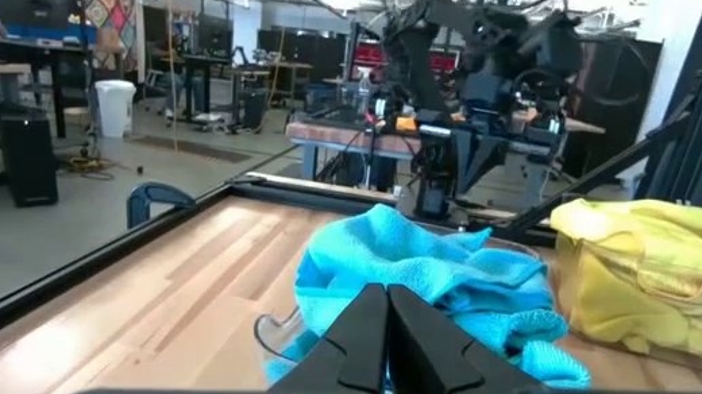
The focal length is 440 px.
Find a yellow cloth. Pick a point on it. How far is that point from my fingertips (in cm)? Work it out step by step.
Where the fingertips would meet: pixel (390, 307), depth ≈ 11.0 cm
Yellow cloth: pixel (651, 279), depth ≈ 42.1 cm
Forward = object depth − fingertip depth = 42.1 − 11.0 = 31.1 cm
Right of the fingertips ≈ 28.3 cm
Down from the fingertips ≈ 2.9 cm
Straight-line distance = √(forward² + right² + down²) = √(31.1² + 28.3² + 2.9²) = 42.1 cm
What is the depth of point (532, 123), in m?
0.536
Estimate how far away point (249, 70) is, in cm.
476.6
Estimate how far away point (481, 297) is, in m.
0.251
